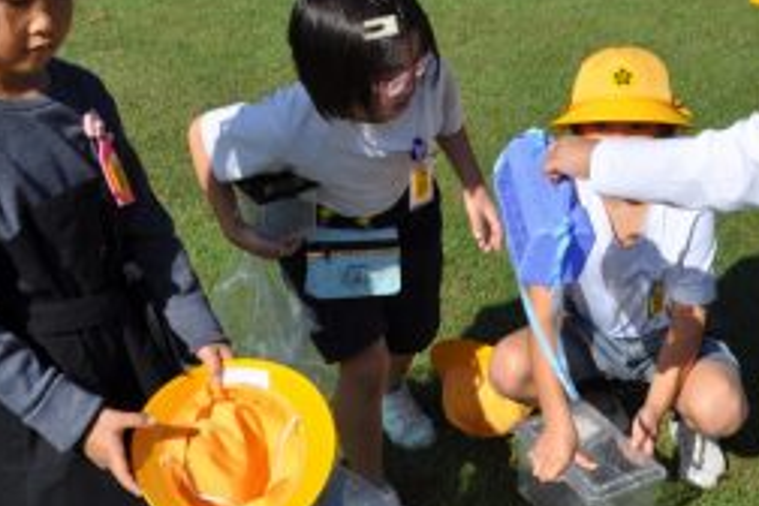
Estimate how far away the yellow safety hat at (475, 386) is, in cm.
316.6
